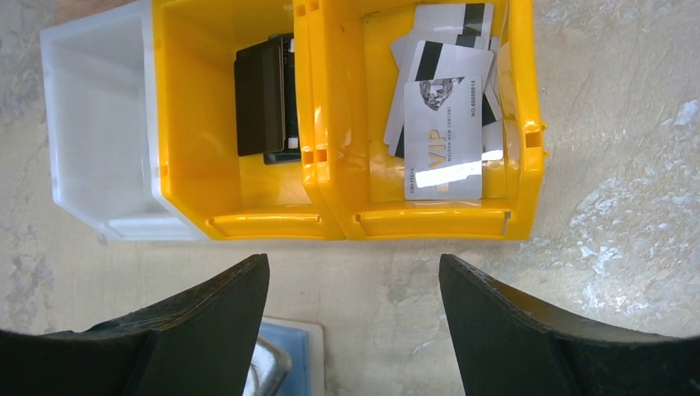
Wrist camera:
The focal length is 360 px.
Quick one: is the gripper right or left of the white bin seen at column 96, row 49 in the frame?
Answer:
right
Which direction, right or left, would a robot push the card to get it to the white bin seen at column 96, row 49?
Answer:
left
Would the gripper fingertips undershoot the card given a forward move of 10 cm? (yes/no)
Answer:
yes
